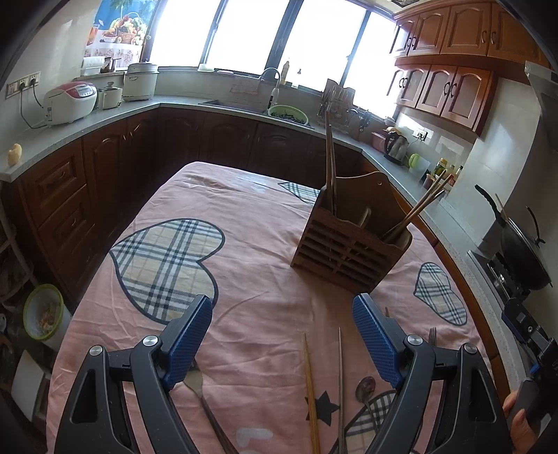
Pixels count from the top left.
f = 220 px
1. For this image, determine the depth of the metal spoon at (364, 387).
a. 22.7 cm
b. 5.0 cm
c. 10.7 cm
a
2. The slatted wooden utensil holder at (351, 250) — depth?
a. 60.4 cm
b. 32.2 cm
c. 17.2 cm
b
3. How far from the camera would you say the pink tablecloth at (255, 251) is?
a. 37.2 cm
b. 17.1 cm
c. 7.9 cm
a
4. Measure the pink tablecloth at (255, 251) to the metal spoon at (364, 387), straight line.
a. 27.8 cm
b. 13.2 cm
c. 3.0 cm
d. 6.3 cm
a
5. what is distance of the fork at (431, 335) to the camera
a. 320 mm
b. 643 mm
a
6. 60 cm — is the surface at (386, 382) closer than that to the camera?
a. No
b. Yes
b
